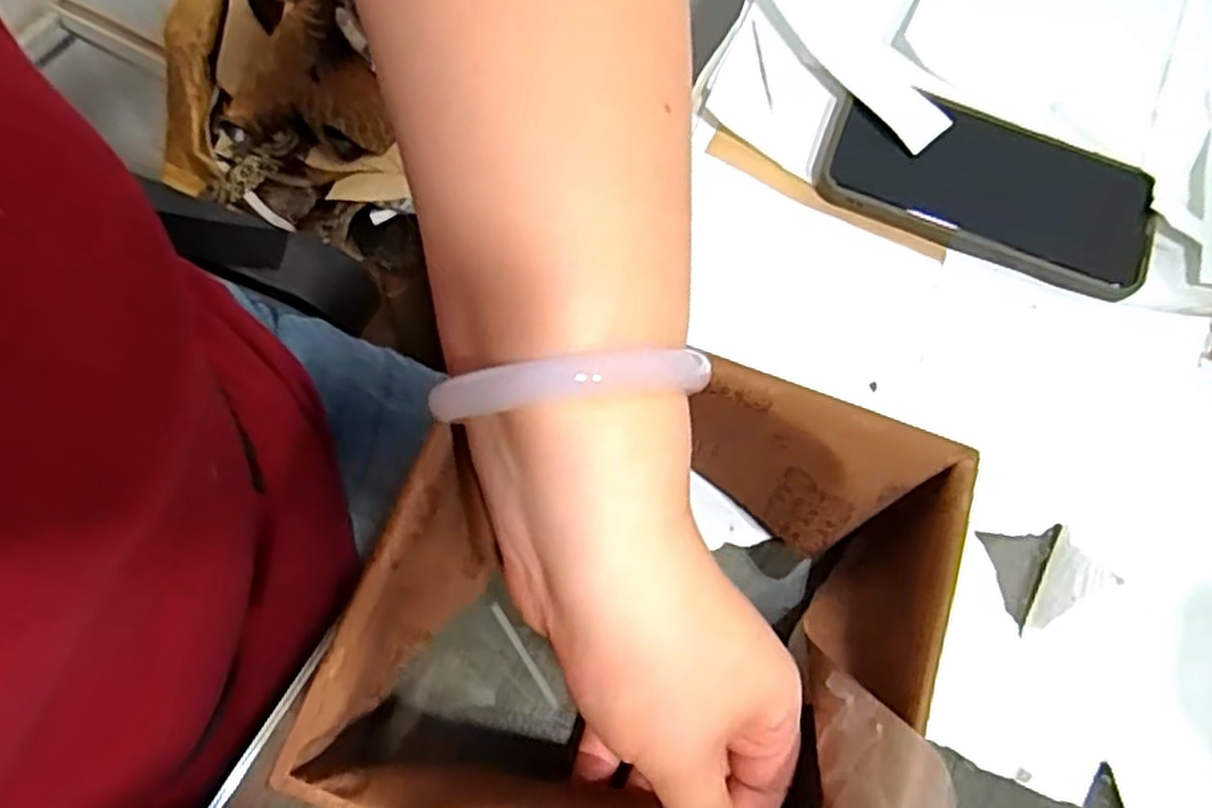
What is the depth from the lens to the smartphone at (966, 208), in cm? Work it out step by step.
Opposite edges: (830, 131), (1152, 246)
True size across the line of sight ≈ 17.3 cm
Size in pixels = √((1152 - 830)² + (246 - 131)²) = 342 px
Focal length ≈ 800 px
Depth = focal length × true size / size in pixels = 800 × 17.3 / 342 = 40.5 cm
